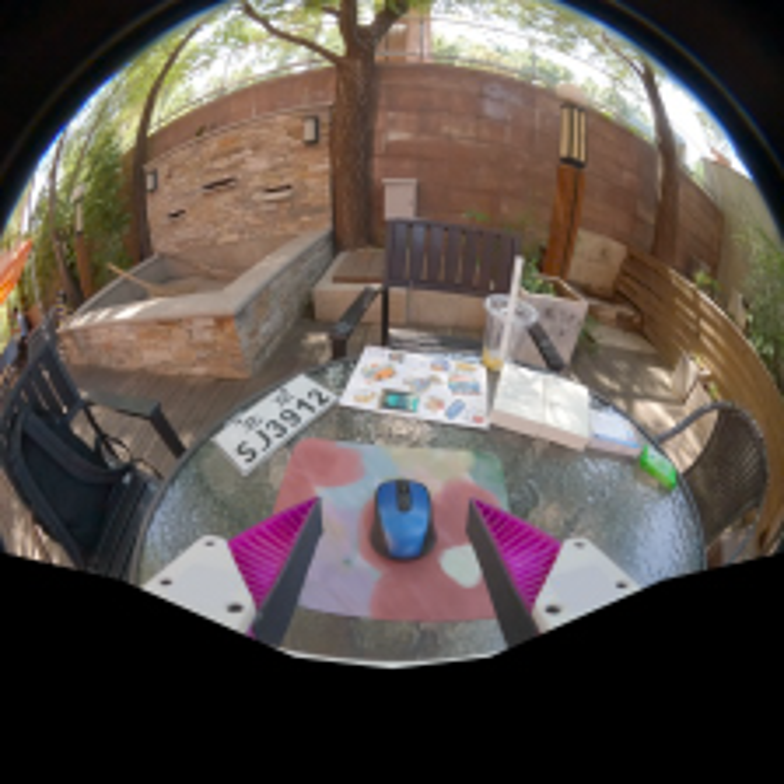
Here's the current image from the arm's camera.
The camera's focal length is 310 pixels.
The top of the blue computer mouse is four centimetres above the table.
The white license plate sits thirty-nine centimetres from the camera.
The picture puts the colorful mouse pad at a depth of twenty-five centimetres.
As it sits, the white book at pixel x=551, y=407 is three centimetres tall.
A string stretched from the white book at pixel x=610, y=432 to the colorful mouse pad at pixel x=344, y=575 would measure forty-one centimetres.
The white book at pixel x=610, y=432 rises two centimetres from the table.
